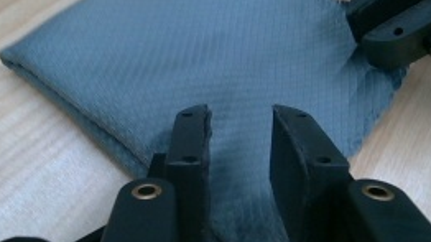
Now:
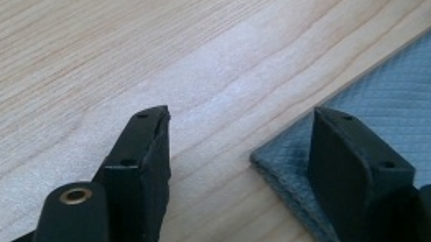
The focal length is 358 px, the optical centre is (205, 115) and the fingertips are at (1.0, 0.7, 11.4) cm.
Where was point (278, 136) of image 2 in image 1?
[29, 34]
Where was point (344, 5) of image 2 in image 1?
out of view
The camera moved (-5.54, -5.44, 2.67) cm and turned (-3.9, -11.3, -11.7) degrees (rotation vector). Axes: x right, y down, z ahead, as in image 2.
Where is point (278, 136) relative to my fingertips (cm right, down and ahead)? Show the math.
In image 1: (29, 34)
Lens distortion: small
Corrected for the turn = (29, 34) rotated by (3.9, 11.3, 11.7) degrees = (128, -11)
Shift in x = 128 - 278 = -150 px
Pixels from centre = 128 - 205 = -77 px
Depth = (focal length · move right - pixels from centre · move ahead) / shift = (358 · (-5.54) - (-77) · 2.67) / (-150) = (-1983.32 - (-205.59)) / (-150) = -1777.73 / (-150) = 11.9 cm
Right of the camera = (x - centre x) · depth / focal length = (278 - 205) · 11.9 / 358 = 2.4 cm
Down from the camera = (y - centre y) · depth / focal length = (136 - 115) · 11.9 / 358 = 0.7 cm
Offset = (right, down, depth) - fingertips = (2.4, 0.7, 11.9) - (1.0, 0.7, 11.4) = (1.4, 0.0, 0.5) cm
Is that point where the fingertips would close? yes
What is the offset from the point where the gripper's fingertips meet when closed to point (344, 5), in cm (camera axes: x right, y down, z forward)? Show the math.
In image 1: out of view, so can't triangulate
Depth by eye ≈ 14.7 cm
Right of the camera = (x - centre x) · depth / focal length = (344 - 205) · 14.7 / 358 = 5.7 cm
Down from the camera = (y - centre y) · depth / focal length = (5 - 115) · 14.7 / 358 = -4.5 cm
Offset = (right, down, depth) - fingertips = (5.7, -4.5, 14.7) - (1.0, 0.7, 11.4) = (4.7, -5.2, 3.3) cm
Is that point where the fingertips would close? no
